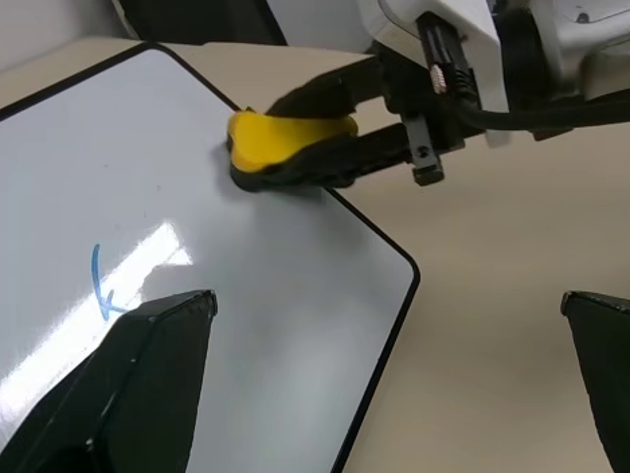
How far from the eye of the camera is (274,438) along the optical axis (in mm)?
207

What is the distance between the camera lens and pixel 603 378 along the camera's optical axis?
3.41 inches

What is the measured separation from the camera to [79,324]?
0.632 ft

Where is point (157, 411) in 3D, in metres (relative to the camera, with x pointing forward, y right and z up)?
(0.074, -0.022, -0.024)

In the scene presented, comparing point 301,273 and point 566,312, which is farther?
point 301,273

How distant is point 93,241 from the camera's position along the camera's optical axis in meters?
0.213

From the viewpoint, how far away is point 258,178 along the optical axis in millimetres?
262

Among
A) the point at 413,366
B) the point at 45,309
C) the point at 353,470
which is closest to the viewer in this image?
the point at 45,309

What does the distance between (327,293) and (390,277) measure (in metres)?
0.047

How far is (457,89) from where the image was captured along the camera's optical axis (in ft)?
0.550

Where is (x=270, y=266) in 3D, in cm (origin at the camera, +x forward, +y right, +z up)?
(25.3, -2.1, -1.4)

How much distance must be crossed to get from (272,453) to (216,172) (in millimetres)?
136

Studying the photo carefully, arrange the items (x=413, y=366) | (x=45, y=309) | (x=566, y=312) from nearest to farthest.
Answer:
(x=566, y=312) → (x=45, y=309) → (x=413, y=366)

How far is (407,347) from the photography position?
289mm

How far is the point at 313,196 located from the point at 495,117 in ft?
0.466

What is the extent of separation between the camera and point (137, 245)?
0.730ft

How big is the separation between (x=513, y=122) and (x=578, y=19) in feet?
0.229

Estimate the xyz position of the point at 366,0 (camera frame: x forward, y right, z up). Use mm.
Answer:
(180, 17, 79)

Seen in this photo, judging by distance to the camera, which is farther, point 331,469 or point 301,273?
point 301,273

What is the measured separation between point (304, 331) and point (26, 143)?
5.46 inches

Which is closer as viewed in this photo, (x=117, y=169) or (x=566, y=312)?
(x=566, y=312)

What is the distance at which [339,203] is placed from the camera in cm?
30.5

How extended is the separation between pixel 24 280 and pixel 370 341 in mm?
150
